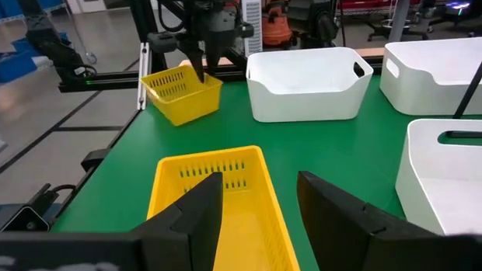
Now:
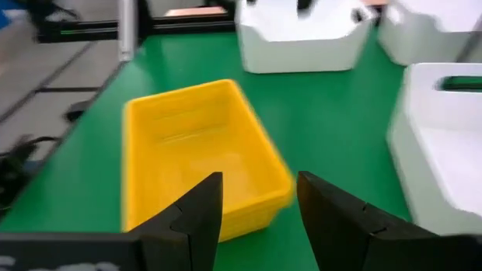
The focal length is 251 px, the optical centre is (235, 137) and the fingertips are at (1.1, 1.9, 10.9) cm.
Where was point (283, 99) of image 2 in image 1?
[291, 147]
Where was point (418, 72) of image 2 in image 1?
[415, 127]
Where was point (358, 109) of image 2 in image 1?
[364, 156]
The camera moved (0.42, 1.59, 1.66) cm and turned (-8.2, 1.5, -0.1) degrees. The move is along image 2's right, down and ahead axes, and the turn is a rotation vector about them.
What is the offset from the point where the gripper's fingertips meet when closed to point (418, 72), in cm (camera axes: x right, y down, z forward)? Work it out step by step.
Match in image 1: (415, 127)
Lens distortion: small
With the camera's turn undone = (415, 127) rotated by (8.2, -1.5, 0.1) degrees = (408, 91)
Parallax in y = 91 - 72 = 19 px
Pixels from centre = 91 - 137 = -46 px
Depth = (focal length * move down - pixels from centre * move ahead) / parallax = (251 * 1.59 - (-46) * 1.66) / 19 = (399.09 - (-76.36)) / 19 = 475.45 / 19 = 25.0 cm
Right of the camera ≈ 18.5 cm
Down from the camera ≈ -6.6 cm
From the fingertips = (right, down, depth) - fingertips = (18.5, -6.6, 25.0) - (1.1, 1.9, 10.9) = (17.4, -8.5, 14.1) cm
Would closing now pinch that exact spot? no
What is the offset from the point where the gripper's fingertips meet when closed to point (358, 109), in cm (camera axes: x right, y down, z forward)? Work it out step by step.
Match in image 1: (364, 156)
Lens distortion: small, but the point shifts too little to triangulate reliably
Depth ≈ 32.2 cm
Right of the camera ≈ 16.0 cm
Down from the camera ≈ -3.7 cm
From the fingertips = (right, down, depth) - fingertips = (16.0, -3.7, 32.2) - (1.1, 1.9, 10.9) = (14.9, -5.6, 21.3) cm
Would closing now pinch that exact spot? no
